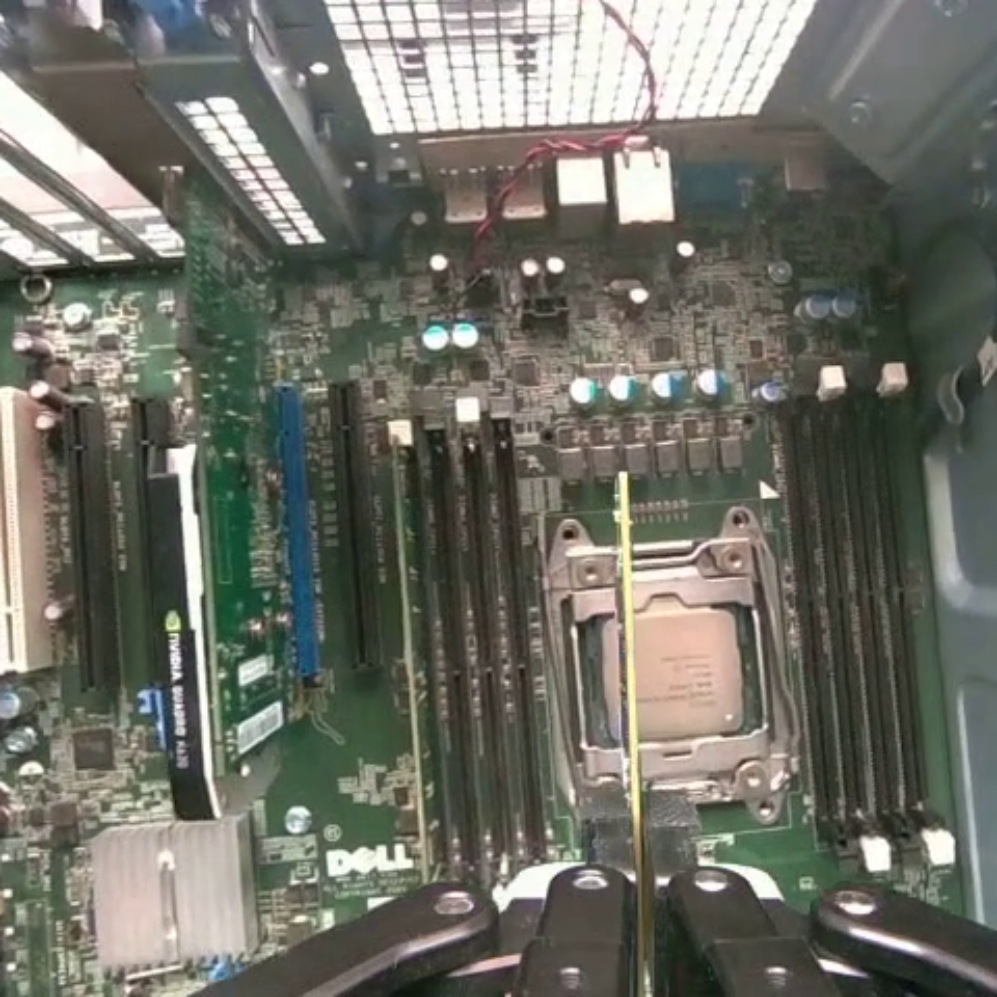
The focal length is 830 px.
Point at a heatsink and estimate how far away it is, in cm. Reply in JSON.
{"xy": [173, 896], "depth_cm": 24.5}
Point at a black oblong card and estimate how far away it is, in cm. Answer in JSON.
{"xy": [181, 626], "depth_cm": 19.1}
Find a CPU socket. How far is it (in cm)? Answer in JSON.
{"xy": [674, 682], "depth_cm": 26.0}
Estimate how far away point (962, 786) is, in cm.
26.4
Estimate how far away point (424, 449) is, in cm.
25.9
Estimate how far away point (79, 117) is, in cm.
17.3
